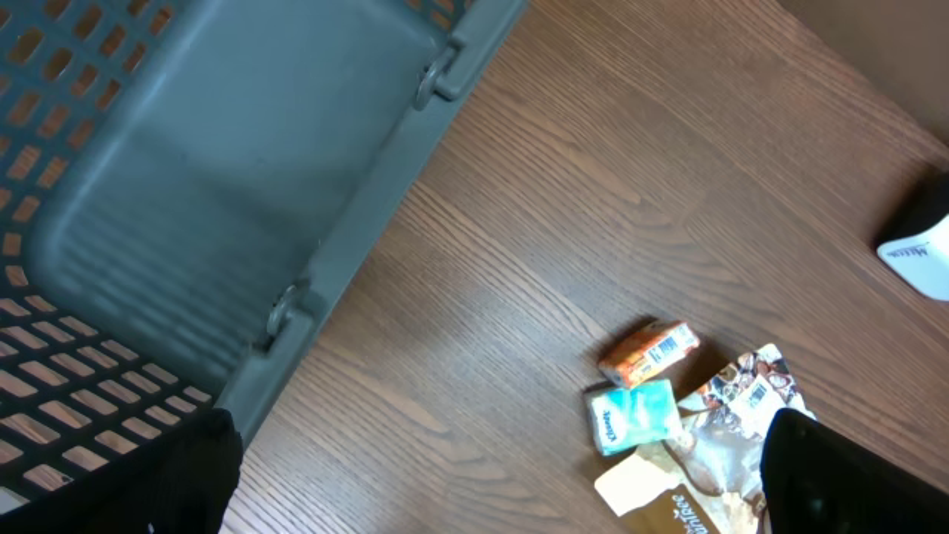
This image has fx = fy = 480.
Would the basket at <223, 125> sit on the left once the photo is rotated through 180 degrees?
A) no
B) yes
A
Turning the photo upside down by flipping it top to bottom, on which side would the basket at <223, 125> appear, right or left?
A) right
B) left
B
